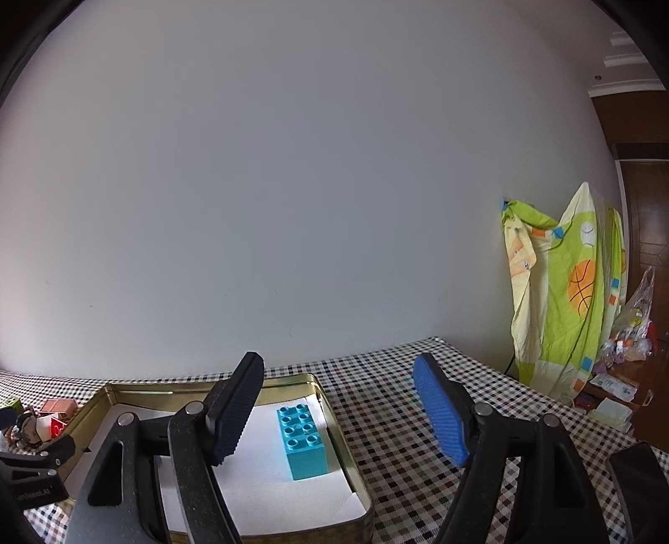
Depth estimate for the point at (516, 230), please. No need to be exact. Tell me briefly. 19 inches.
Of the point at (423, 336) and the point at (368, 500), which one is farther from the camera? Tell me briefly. The point at (423, 336) is deeper.
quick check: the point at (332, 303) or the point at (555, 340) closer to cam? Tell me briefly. The closer one is the point at (332, 303).
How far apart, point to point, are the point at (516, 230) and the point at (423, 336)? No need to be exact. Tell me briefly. That's roughly 14 inches.
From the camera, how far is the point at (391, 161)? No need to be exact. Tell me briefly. It's 16 inches away.
